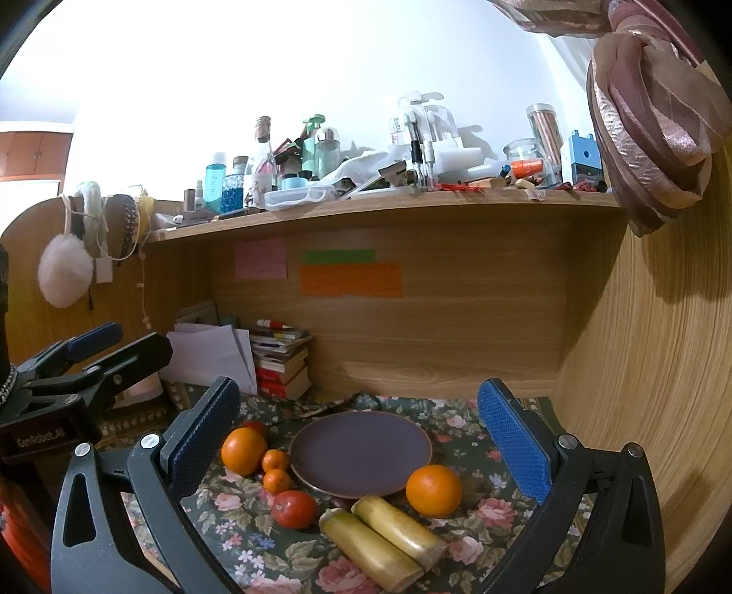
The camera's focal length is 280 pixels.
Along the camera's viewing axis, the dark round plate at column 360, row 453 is 0.36 meters out.
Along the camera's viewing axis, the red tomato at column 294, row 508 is 0.22 meters out.
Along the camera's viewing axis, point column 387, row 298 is 0.53 meters out.
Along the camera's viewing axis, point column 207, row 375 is 0.50 meters out.
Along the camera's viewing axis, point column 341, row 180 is 0.32 meters out.
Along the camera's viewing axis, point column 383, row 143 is 0.49 meters out.
